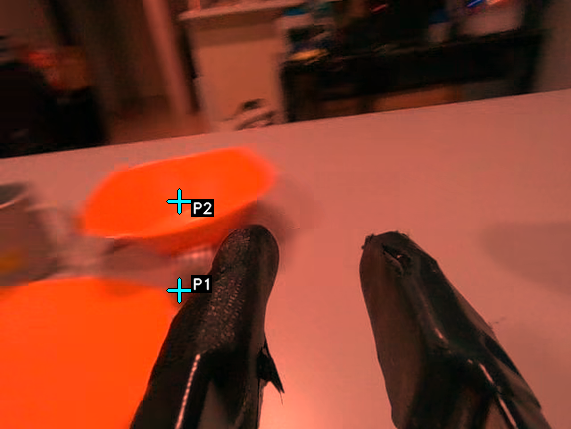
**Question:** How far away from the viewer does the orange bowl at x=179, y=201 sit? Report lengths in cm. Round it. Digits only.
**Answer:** 43

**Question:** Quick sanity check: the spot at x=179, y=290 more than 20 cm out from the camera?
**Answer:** yes

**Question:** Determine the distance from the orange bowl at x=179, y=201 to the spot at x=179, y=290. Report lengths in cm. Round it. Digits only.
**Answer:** 15

